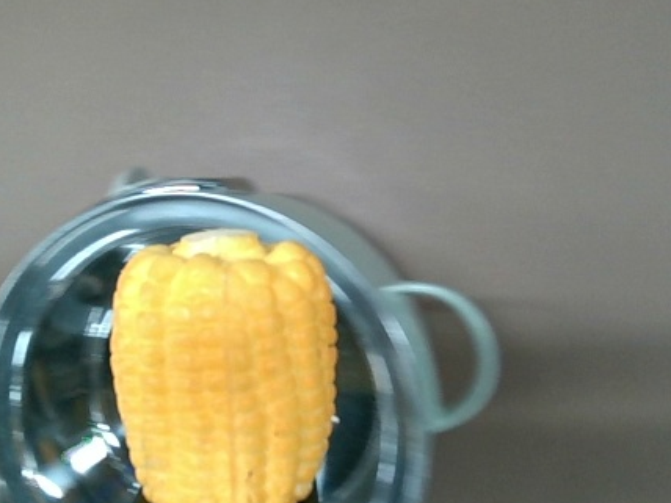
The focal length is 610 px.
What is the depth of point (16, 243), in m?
0.468
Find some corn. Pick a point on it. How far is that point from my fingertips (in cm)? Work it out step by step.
Where the fingertips would meet: at (235, 499), depth ~ 16.4 cm
Corn: at (224, 337), depth ~ 11.8 cm
Ahead = object depth - fingertip depth = 11.8 - 16.4 = -4.6 cm
Right of the fingertips ~ 0.1 cm
Down from the fingertips ~ -4.8 cm
Total distance = sqrt(ahead**2 + right**2 + down**2) = sqrt((-4.6)**2 + 0.1**2 + (-4.8)**2) = 6.6 cm
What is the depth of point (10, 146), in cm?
46.4
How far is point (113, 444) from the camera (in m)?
0.378
